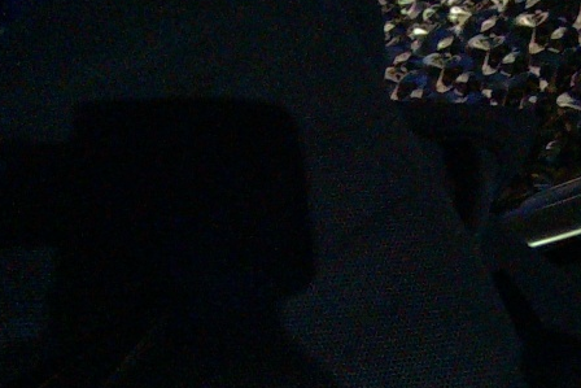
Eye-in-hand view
Q1. Relative to the gripper, where exactly is the clothes seen at (357, 288): left/right, above/below, ahead/behind, in mm? No need to be exact.
A1. Left by 8 mm, up by 5 mm, forward by 1 mm.

Q2. I need to line up with the drum seen at (577, 14). How far sideways, in mm? No need to be exact.
A2. Right by 138 mm.

Q3. Vertically, in the tool's frame, how far is it from the tool tip's line to the drum seen at (577, 14), in mm? No need to be exact.
A3. Up by 15 mm.

Q4. camera to the drum seen at (577, 14) distance pls
Use mm. No need to be exact.
A4. 324 mm.

